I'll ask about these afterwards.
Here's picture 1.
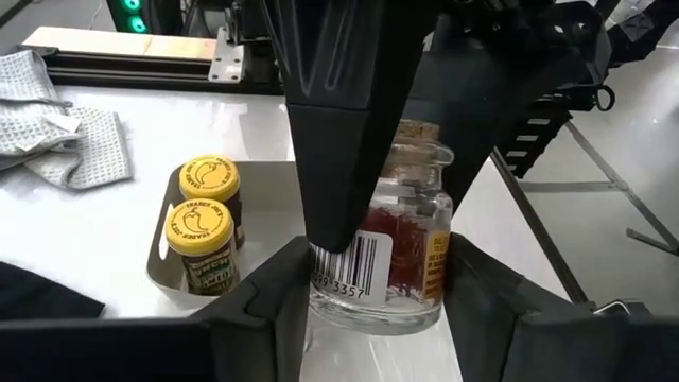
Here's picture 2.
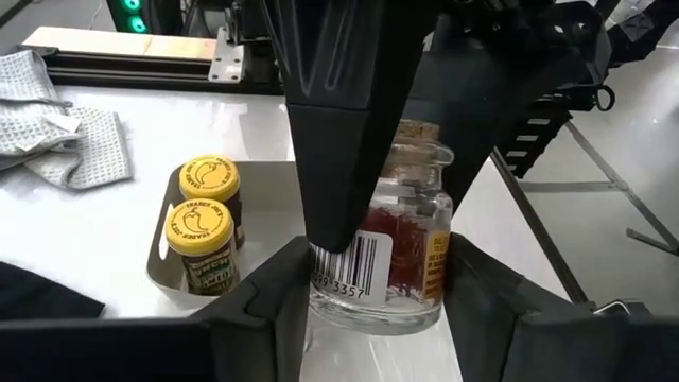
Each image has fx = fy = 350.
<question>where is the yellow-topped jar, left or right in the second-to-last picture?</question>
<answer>left</answer>
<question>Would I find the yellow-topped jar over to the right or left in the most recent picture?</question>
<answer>left</answer>
